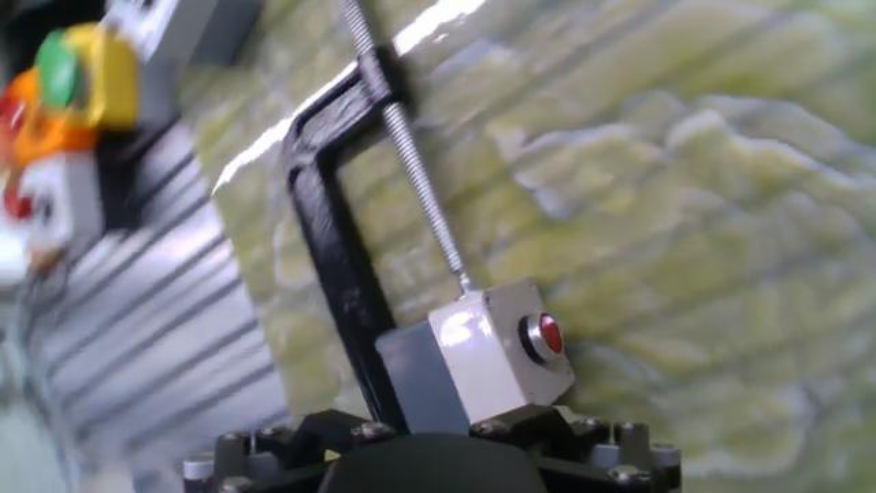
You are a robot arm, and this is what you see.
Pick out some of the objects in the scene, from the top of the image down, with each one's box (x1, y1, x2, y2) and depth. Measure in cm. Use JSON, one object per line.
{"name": "yellow button box", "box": [60, 23, 140, 130], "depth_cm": 51.1}
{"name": "black metal clamp", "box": [283, 48, 407, 433], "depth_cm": 45.0}
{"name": "orange button box", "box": [4, 67, 100, 171], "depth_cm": 55.4}
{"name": "white box with red button", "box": [18, 153, 105, 252], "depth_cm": 55.0}
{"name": "white box with red button", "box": [428, 278, 575, 423], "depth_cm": 32.7}

